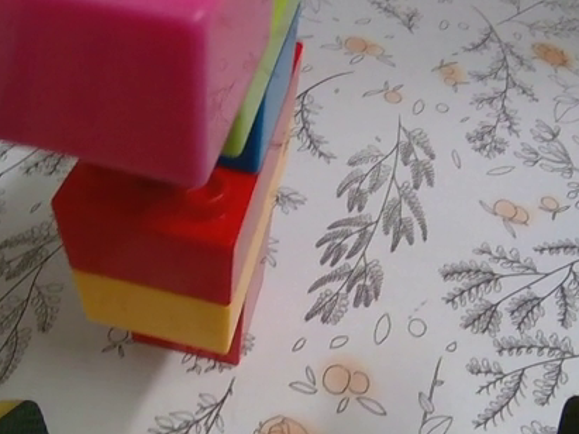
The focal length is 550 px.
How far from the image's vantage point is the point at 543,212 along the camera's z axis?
211 mm

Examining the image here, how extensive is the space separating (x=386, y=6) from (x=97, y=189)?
25.4 cm

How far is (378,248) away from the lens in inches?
7.48

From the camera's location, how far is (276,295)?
0.173 m

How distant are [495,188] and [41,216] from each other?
168 mm

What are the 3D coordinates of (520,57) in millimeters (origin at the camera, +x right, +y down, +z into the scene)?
(120, -83, 285)

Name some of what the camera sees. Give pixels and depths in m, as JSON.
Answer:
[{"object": "magenta brick", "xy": [75, 11], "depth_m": 0.044}]

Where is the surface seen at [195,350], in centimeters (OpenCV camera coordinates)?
(-2.7, 3.8, 15.6)

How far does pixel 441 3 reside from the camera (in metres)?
0.314

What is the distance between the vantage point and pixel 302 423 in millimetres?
147

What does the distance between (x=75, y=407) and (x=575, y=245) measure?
17.7cm

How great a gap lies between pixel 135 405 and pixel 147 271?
0.209ft

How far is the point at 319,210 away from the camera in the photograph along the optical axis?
7.81 inches

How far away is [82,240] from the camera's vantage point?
0.095 meters

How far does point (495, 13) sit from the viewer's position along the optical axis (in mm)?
313

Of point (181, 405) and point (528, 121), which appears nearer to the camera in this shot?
point (181, 405)

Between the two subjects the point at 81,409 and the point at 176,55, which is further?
the point at 81,409

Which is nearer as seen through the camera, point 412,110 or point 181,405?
point 181,405
